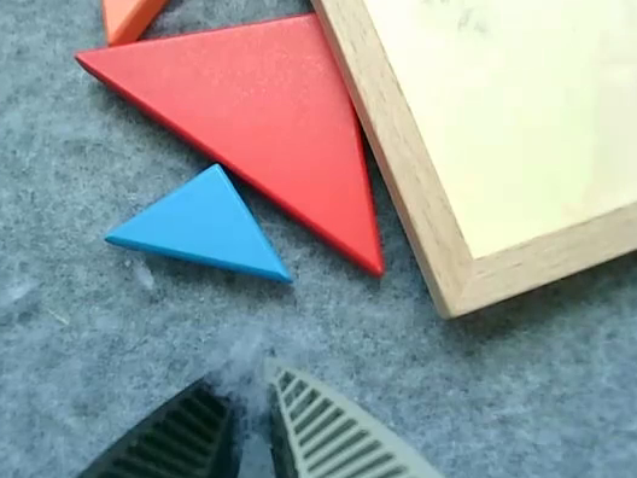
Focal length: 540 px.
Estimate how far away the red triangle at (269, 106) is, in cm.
13.5
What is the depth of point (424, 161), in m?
0.13
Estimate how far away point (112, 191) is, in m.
0.14
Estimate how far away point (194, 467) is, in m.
0.10
